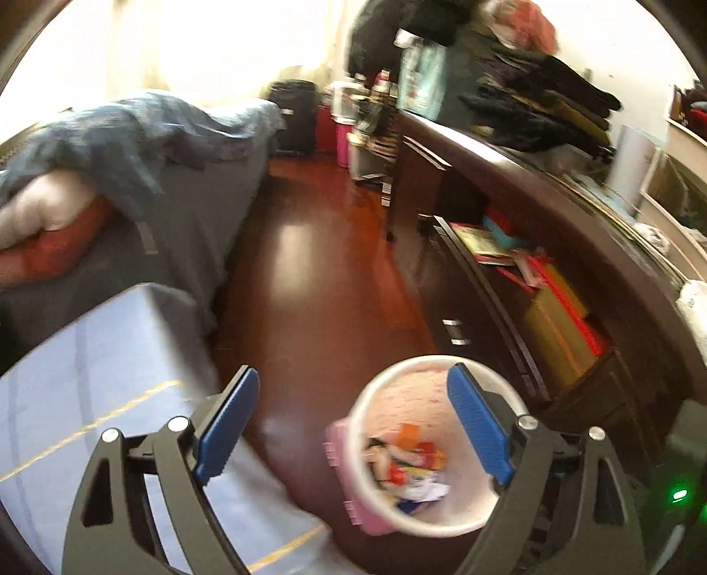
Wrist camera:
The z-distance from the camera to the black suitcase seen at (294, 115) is 198.8 centimeters.
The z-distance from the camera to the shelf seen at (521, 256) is 61.4 centimeters.
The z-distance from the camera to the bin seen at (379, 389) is 29.6 centimeters.
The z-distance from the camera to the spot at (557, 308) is 47.0 centimeters.
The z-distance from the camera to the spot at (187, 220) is 54.3 centimeters.
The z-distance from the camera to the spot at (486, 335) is 54.7 centimeters.
